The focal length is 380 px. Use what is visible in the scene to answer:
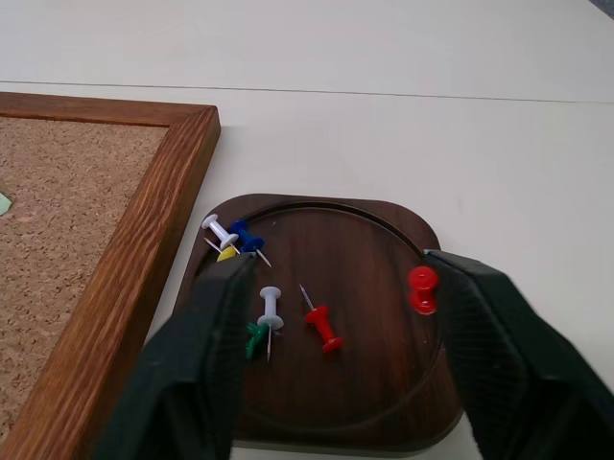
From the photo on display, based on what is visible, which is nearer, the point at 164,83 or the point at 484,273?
the point at 484,273

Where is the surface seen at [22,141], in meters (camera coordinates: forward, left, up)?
(0.173, 0.130, 0.041)

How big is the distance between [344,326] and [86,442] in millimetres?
80

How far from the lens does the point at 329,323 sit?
12.9 centimetres

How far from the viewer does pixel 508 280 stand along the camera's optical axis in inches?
3.02

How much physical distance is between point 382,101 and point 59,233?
0.18 m

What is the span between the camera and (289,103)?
0.23m

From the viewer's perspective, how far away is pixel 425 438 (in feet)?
0.34

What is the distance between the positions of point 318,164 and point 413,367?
0.11 meters

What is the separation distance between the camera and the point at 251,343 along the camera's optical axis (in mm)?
118

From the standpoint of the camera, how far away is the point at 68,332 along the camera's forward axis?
0.369 feet

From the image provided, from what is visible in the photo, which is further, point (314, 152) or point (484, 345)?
point (314, 152)

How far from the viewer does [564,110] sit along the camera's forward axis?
0.756ft

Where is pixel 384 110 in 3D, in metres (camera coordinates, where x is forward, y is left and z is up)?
(0.223, -0.049, 0.071)

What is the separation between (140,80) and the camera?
233mm

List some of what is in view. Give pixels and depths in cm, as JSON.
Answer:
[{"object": "dark brown tray", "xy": [336, 231], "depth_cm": 15.4}]

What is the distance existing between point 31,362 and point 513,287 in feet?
0.42

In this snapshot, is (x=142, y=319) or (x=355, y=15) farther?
(x=355, y=15)
